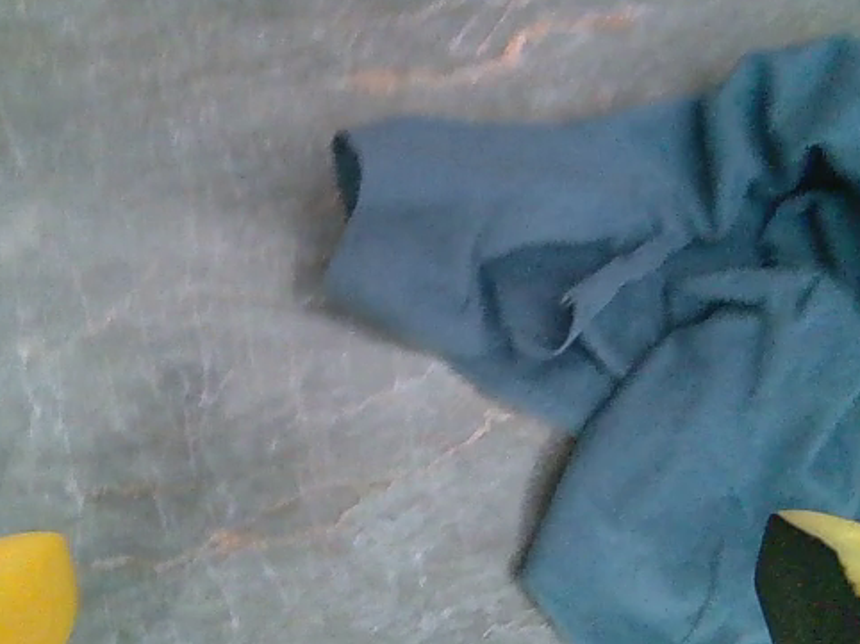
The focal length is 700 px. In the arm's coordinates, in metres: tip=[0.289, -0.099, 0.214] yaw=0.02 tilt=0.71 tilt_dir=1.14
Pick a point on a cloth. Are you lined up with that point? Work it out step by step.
Cloth: at (700, 279)
Going straight down, the gripper lands at: (243, 461)
Gap right in the picture ≈ 0.212 m
Gap up in the picture ≈ 0.081 m
Picture right, in the arm's axes = (cos(yaw), sin(yaw)) = (cos(0.02), sin(0.02)) = (1.000, 0.020)
Picture up, in the arm's axes = (-sin(yaw), cos(yaw)) = (-0.020, 1.000)
Move = gap right * picture right + gap up * picture up = 0.212 * (1.000, 0.020) + 0.081 * (-0.020, 1.000) = (0.210, 0.085) m
New position = tip + move = (0.289, -0.099) + (0.210, 0.085) = (0.499, -0.014) m
Distance to move = sqrt(0.210^2 + 0.085^2) = 0.227 m
Lined up (within 0.02 m)? 0.227 >= 0.02, so no
